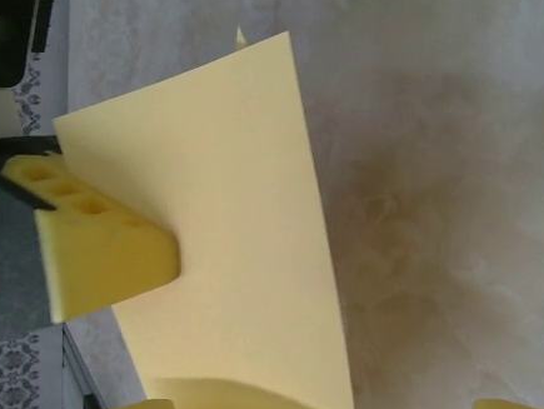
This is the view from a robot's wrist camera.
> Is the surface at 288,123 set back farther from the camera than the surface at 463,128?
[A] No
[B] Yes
A
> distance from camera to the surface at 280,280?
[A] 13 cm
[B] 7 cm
A
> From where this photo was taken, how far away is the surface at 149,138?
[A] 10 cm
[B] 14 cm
B
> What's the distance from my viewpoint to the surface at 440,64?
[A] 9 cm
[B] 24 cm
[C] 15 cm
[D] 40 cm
C
